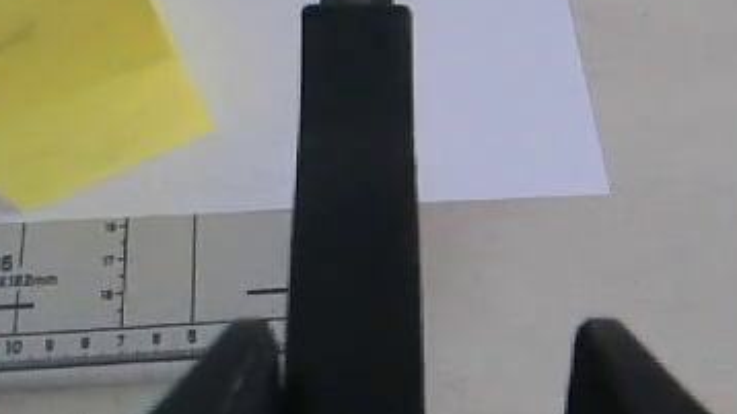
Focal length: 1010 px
- Estimate how far the cutter blade near (355, 289) sits to the left or right of the gripper tips. Measure in inches.
- 0.4 inches left
- Measured only along the gripper's pointing direction, how far away from the fingertips is the cutter blade near (355, 289) (inches)?
- approximately 0.5 inches
